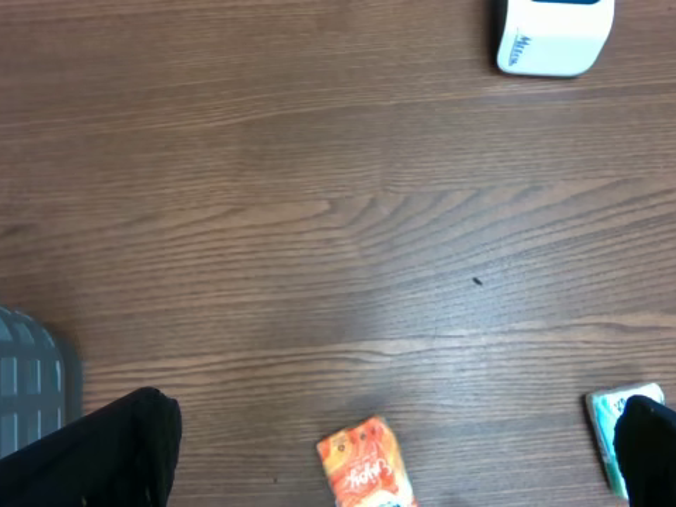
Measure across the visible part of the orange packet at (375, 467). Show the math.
Actual size ≈ 5.3 cm
Endpoints: (330, 483), (402, 459)
Size in pixels = sqrt((402 - 330)^2 + (483 - 459)^2) = 76 px
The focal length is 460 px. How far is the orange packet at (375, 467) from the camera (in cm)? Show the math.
Distance = focal length * actual size / size in pixels = 460 * 5.3 / 76 = 32.1 cm
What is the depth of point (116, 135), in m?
0.41
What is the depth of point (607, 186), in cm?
40.7
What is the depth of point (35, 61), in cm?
42.3
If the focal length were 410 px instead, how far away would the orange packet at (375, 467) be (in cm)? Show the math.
Distance = focal length * actual size / size in pixels = 410 * 5.3 / 76 = 28.6 cm
